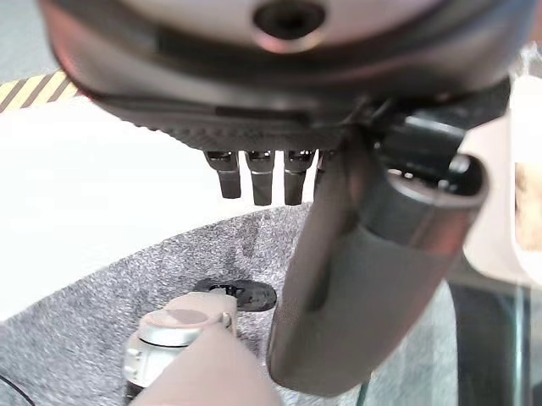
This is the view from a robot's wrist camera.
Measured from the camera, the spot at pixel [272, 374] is 14.5 centimeters away.
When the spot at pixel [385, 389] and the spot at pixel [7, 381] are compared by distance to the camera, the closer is the spot at pixel [7, 381].
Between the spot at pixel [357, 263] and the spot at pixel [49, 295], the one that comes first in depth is the spot at pixel [357, 263].
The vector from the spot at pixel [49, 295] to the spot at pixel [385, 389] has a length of 74.4 centimeters.
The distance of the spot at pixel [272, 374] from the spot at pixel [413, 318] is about 10.4 centimeters.
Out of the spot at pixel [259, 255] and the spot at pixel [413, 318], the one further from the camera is the spot at pixel [259, 255].
